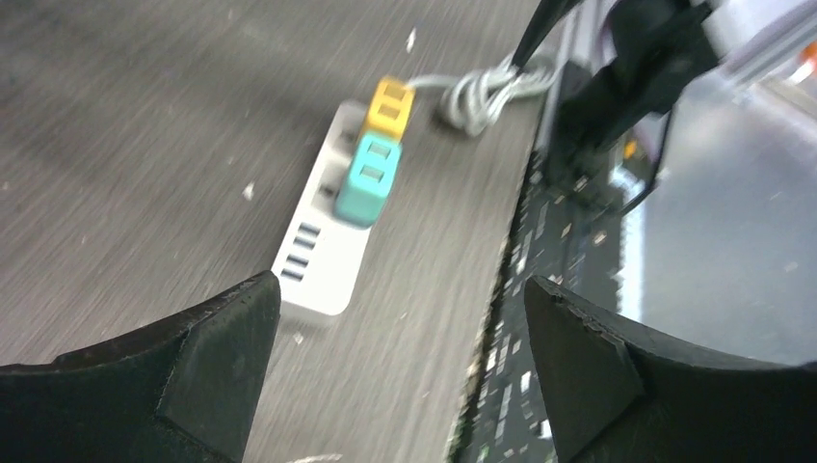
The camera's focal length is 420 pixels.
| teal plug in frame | yes |
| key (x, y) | no key visible |
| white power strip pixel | (322, 261) |
